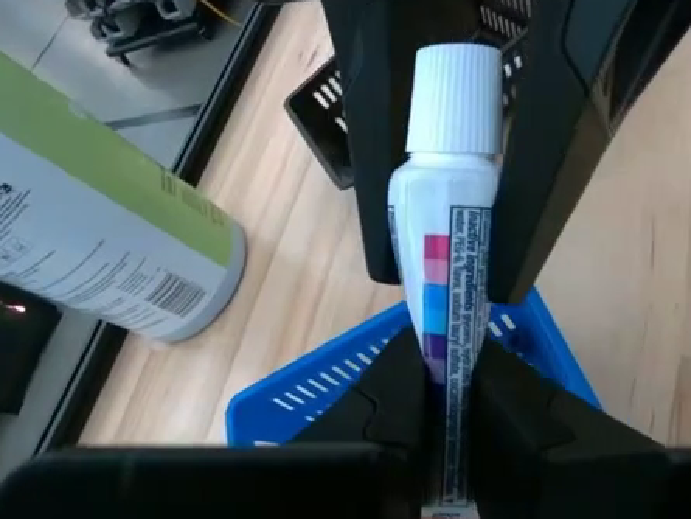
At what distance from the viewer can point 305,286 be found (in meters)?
0.335

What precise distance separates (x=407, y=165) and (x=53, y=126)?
25.6 centimetres

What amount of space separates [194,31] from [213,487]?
3.202m

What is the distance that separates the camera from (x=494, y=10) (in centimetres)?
31.8

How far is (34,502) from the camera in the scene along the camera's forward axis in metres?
0.038

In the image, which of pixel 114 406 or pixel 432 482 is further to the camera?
pixel 114 406

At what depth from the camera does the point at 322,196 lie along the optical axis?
1.205 ft

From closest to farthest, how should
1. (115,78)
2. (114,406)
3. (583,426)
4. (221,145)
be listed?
1. (583,426)
2. (114,406)
3. (221,145)
4. (115,78)

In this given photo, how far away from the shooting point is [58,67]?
13.691 feet

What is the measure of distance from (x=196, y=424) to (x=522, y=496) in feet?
0.998

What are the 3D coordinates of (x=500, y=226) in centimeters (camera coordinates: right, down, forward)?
(2.7, -0.6, 8.4)

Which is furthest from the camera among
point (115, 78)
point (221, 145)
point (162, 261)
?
point (115, 78)

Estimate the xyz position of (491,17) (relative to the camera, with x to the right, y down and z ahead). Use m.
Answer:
(0.098, -0.161, 0.328)

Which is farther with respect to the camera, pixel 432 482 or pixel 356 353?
pixel 356 353

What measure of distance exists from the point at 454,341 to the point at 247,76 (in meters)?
0.487

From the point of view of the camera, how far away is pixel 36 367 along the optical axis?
227.4 cm

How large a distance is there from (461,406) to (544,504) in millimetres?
31

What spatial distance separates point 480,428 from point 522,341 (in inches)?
6.15

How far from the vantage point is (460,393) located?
0.085 m

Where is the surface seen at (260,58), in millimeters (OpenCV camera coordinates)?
(-85, -204, 521)

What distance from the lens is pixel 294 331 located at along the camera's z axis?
0.322 meters

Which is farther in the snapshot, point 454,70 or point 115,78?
point 115,78

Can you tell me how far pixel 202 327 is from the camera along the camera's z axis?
36.5 centimetres
